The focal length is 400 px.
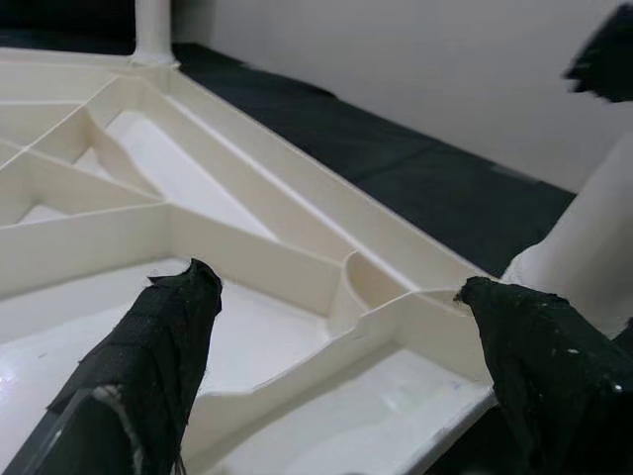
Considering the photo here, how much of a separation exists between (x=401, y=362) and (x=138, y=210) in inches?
5.70

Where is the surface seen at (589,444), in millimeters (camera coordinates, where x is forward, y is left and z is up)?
(62, -43, -32)

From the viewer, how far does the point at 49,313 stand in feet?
0.56

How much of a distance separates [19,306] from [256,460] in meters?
0.12

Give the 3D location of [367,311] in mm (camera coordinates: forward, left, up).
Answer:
(173, -22, -31)

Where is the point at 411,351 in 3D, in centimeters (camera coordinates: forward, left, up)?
(19.0, -4.5, -5.4)

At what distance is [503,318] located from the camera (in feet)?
0.28

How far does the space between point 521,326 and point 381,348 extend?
0.376 ft

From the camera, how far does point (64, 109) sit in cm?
28.6

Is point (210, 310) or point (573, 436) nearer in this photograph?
point (573, 436)

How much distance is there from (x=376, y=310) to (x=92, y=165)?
0.23 meters

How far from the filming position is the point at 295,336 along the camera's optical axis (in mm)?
188

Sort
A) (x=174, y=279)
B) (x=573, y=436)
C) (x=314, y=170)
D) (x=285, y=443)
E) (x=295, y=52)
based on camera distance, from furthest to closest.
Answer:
(x=295, y=52) > (x=314, y=170) > (x=285, y=443) > (x=174, y=279) > (x=573, y=436)

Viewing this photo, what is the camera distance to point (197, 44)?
0.86 metres

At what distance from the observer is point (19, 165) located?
0.716 ft

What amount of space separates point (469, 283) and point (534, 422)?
0.126ft

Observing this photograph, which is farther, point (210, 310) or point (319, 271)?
point (319, 271)

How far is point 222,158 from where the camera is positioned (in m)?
0.30

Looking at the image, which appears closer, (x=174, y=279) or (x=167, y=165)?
(x=174, y=279)

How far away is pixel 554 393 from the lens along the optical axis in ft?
0.23

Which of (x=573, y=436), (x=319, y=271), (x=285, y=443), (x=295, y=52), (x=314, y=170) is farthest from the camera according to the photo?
(x=295, y=52)

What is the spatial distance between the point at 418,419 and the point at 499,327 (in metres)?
0.09

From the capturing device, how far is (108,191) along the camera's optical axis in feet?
0.71
